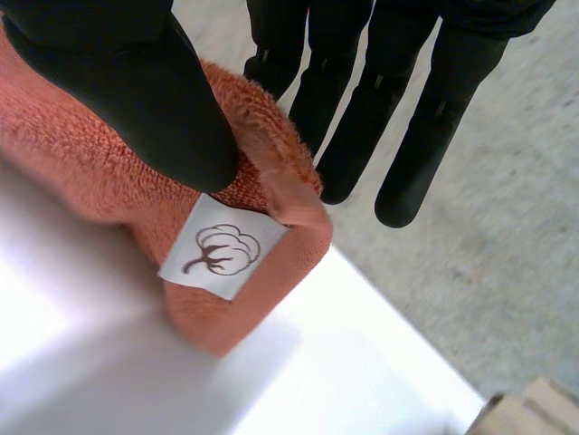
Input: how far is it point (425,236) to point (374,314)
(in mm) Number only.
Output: 156
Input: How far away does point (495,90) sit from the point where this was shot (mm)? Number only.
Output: 492
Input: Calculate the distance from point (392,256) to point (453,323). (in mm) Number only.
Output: 134
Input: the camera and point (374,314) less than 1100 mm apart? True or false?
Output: true
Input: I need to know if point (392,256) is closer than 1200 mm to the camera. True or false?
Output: true
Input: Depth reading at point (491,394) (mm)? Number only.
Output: 522
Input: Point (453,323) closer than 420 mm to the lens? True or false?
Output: false
